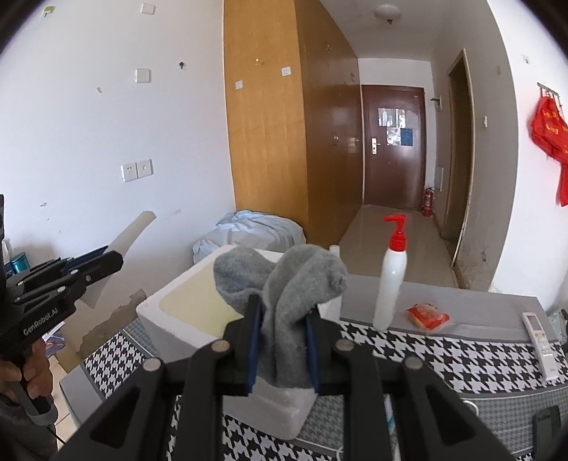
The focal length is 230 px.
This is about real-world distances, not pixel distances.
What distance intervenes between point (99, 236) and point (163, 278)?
481 millimetres

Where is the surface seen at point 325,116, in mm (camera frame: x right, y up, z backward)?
(323, 888, -1613)

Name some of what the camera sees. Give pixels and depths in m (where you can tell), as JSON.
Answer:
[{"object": "white remote", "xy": [542, 343]}, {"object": "foam strip", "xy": [131, 231], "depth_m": 0.176}, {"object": "red packet", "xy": [427, 317], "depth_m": 0.330}, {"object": "black-and-white houndstooth cloth", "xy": [450, 355], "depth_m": 0.261}]

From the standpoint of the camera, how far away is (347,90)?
7.384 ft

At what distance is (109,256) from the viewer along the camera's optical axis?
150 mm

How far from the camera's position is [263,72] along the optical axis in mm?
1243

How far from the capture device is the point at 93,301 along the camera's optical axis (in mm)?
140

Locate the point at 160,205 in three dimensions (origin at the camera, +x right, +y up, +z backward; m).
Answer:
(-0.677, 0.143, -1.132)

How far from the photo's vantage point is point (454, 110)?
1731 millimetres

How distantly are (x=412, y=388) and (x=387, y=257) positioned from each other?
294 millimetres

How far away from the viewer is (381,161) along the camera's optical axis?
3352mm

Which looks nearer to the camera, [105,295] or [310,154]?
[105,295]

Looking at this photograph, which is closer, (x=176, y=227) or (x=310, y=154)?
(x=176, y=227)

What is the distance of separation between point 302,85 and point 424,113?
8.992 ft

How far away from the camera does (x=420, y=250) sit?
213.9 cm

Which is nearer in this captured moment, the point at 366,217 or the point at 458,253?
the point at 458,253

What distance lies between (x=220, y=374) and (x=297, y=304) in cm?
4.6

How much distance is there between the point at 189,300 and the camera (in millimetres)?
248
